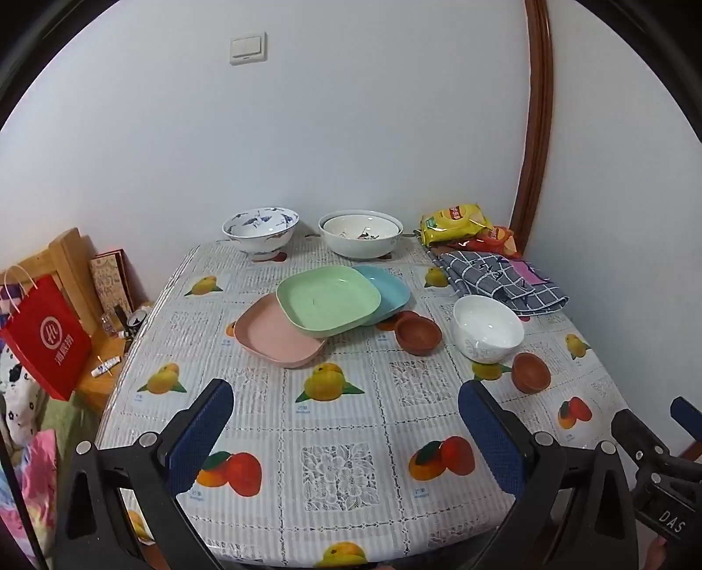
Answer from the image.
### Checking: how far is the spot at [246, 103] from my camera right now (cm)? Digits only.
48.4

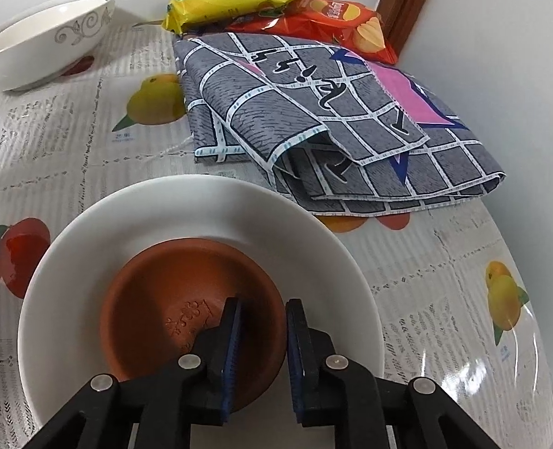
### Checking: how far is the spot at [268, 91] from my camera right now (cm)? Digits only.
13.9

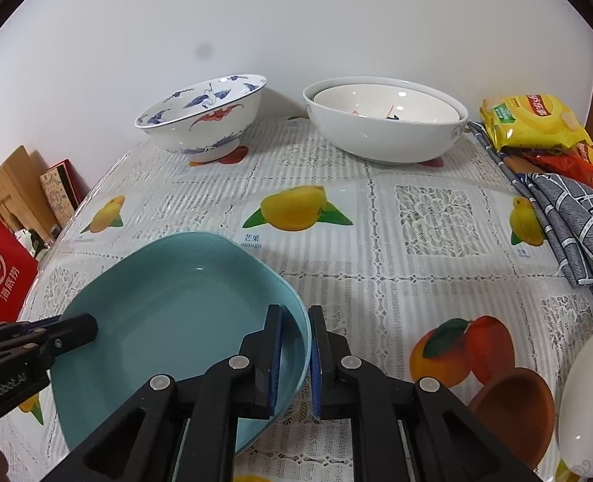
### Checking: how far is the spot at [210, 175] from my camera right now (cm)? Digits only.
28.4

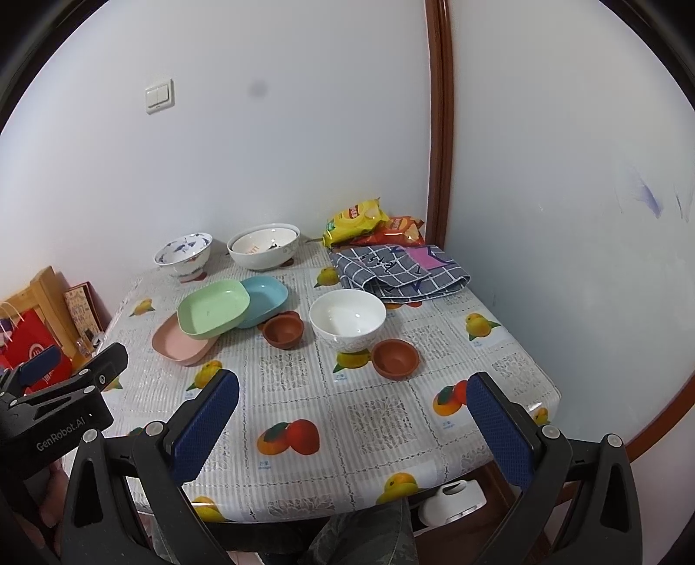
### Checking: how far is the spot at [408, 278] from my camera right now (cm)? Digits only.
56.0

